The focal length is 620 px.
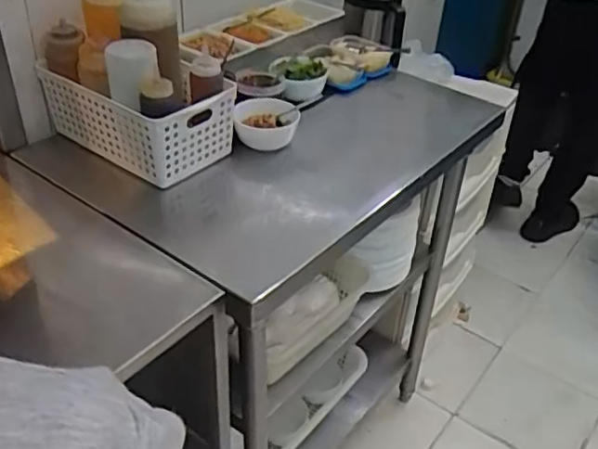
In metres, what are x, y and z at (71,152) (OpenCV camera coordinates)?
(-0.348, -0.110, 0.953)

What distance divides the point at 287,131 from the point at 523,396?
1123 mm

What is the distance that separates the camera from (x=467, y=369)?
1.714m

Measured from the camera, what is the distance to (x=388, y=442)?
151.5cm

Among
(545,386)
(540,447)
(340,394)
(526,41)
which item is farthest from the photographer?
(526,41)

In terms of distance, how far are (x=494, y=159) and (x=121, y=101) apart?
3.190 ft

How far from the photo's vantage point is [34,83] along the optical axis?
92.6 cm

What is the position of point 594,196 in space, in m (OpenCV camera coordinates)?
(1.084, -0.104, 2.280)

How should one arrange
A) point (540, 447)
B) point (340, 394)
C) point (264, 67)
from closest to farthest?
point (264, 67)
point (340, 394)
point (540, 447)

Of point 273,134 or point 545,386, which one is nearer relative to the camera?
point 273,134

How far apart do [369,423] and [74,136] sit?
1.012m

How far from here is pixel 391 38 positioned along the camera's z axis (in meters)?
1.260

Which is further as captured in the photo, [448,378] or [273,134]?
[448,378]

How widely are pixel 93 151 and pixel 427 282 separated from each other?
78.7 cm

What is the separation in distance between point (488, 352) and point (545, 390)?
0.582 feet

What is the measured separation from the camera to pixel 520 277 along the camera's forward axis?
77.96 inches

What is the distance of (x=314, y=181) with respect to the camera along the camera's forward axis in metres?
1.034

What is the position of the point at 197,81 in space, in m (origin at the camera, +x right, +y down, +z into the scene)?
(-0.139, -0.197, 0.852)

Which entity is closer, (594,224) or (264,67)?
(264,67)

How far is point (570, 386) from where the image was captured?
67.34 inches

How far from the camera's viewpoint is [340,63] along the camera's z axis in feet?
3.753

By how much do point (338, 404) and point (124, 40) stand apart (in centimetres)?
92.2

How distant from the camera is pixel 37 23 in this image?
865mm
